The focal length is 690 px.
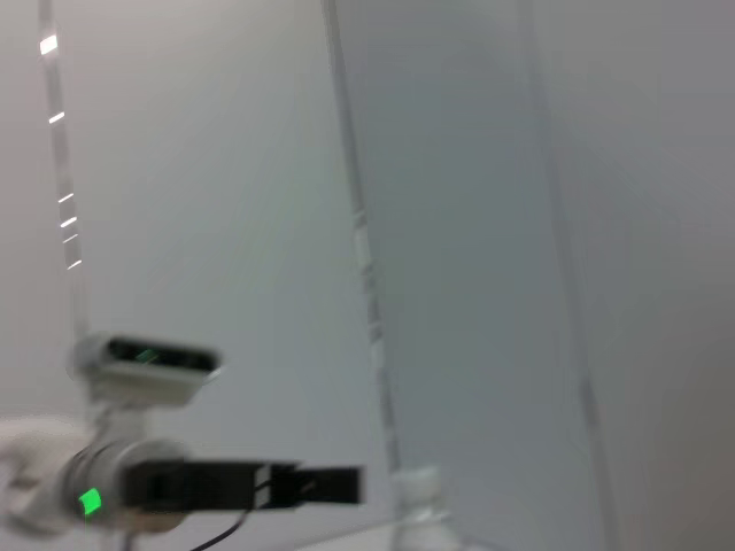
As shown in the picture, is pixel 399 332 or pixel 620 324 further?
pixel 399 332

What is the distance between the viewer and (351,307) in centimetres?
102.2

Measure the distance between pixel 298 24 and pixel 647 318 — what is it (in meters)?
0.67

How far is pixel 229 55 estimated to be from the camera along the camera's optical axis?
38.51 inches

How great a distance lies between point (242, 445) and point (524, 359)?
15.53 inches

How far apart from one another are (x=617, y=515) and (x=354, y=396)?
41.8 cm

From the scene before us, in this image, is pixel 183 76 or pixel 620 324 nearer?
pixel 620 324

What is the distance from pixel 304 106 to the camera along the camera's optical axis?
1023 millimetres

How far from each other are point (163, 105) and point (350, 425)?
1.677ft

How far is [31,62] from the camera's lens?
2.824 ft

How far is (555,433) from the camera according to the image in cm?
76.1

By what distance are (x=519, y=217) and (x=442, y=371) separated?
0.26 m

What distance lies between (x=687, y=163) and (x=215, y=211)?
59.6 cm

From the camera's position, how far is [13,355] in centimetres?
81.6

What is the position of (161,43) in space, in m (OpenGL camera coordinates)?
(-0.285, 0.313, -0.938)

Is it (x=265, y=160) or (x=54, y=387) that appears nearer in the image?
(x=54, y=387)

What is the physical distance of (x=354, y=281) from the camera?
102.8cm

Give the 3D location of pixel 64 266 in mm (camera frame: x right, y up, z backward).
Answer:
(-377, 12, -853)

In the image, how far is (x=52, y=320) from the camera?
840 mm

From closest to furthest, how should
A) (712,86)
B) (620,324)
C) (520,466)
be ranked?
(712,86) < (620,324) < (520,466)

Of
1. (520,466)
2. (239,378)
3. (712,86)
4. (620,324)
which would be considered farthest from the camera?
(239,378)

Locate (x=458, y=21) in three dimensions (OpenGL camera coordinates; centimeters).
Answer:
(10.2, 31.0, -84.9)

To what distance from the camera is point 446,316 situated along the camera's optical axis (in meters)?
0.92
